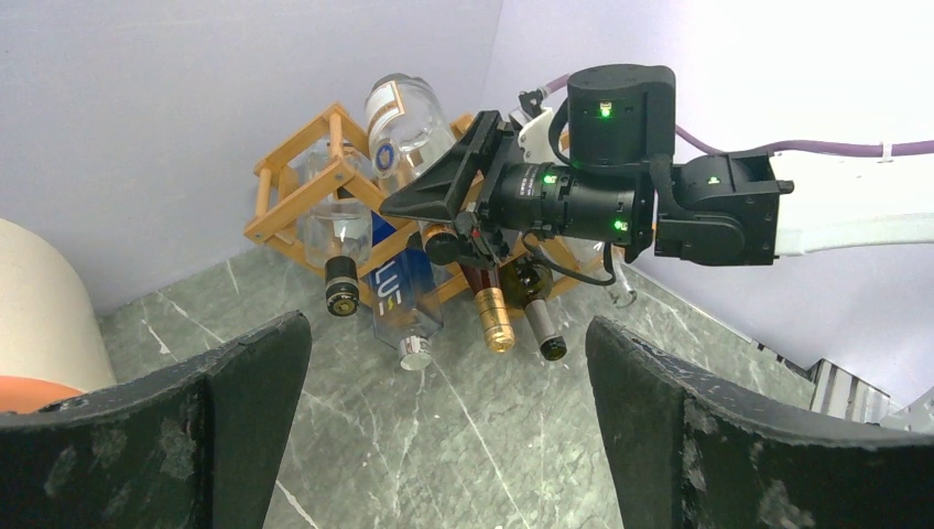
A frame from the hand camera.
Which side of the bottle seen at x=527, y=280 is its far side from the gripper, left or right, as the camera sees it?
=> Right
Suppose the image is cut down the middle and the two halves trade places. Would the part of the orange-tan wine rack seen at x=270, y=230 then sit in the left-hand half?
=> No
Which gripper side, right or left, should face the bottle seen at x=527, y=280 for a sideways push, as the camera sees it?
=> Right
